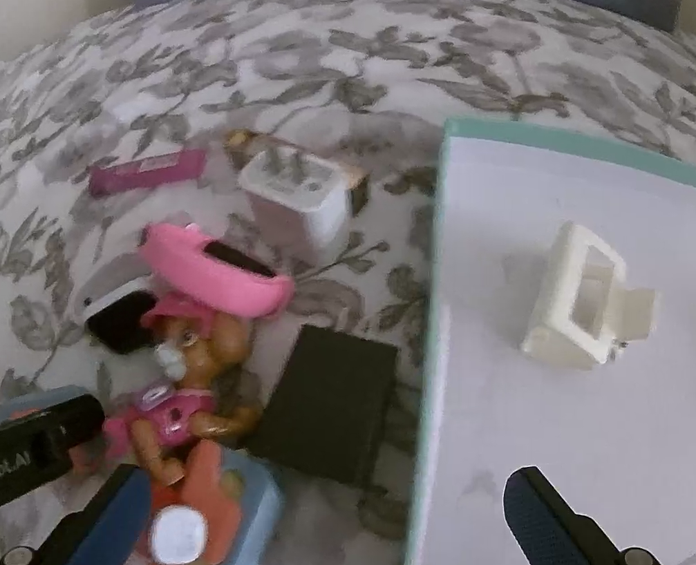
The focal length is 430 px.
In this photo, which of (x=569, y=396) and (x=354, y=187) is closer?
(x=569, y=396)

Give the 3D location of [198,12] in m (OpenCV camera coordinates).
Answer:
(-0.141, -0.278, 0.345)

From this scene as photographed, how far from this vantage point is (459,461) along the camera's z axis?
0.15m

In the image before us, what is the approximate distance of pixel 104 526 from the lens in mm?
69

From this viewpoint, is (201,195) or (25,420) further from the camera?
(201,195)

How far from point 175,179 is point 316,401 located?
16.4cm

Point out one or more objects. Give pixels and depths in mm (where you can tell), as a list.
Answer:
- magenta bar [146, 171]: 226 mm
- black flat box [330, 401]: 139 mm
- white disc [177, 536]: 106 mm
- pink band [213, 271]
- white box [295, 187]: 166 mm

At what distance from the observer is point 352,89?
24.9 cm

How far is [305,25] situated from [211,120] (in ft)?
0.41

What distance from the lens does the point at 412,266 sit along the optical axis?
0.19 metres

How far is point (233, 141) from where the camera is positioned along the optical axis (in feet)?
0.71

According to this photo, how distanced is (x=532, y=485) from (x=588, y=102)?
25.6 cm

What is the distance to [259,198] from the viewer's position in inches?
6.66

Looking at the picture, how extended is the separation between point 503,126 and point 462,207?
4.7 cm

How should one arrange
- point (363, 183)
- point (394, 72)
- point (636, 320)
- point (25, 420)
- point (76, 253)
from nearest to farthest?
1. point (25, 420)
2. point (636, 320)
3. point (363, 183)
4. point (76, 253)
5. point (394, 72)

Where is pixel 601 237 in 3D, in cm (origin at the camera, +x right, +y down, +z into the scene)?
(12.7, -2.7, 18.6)

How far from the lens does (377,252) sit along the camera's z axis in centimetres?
19.6

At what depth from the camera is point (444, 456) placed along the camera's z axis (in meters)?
0.15
